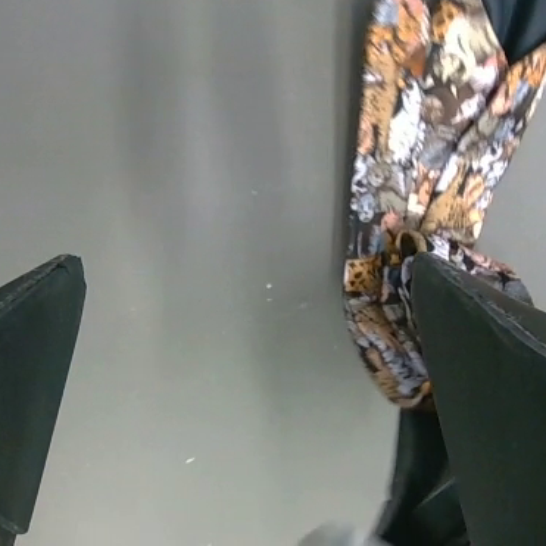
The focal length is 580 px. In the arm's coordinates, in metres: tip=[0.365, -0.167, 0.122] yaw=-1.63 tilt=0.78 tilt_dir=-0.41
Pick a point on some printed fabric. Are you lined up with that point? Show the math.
Printed fabric: at (455, 75)
Where the gripper would land if lowered vertically: (171, 204)
Offset right in the image ~ 0.129 m
Offset up in the image ~ 0.055 m
Image right, in the arm's axes = (cos(yaw), sin(yaw)) = (cos(-1.63), sin(-1.63)) = (-0.059, -0.998)
Image up, in the arm's axes = (-sin(yaw), cos(yaw)) = (0.998, -0.059)
Move = offset right * image right + offset up * image up = 0.129 * (-0.059, -0.998) + 0.055 * (0.998, -0.059) = (0.047, -0.132) m
Target = tip + move = (0.365, -0.167) + (0.047, -0.132) = (0.412, -0.299) m
Distance to move = sqrt(0.047**2 + (-0.132)**2) = 0.140 m
Lined up (within 0.02 m)? 0.140 >= 0.02, so no
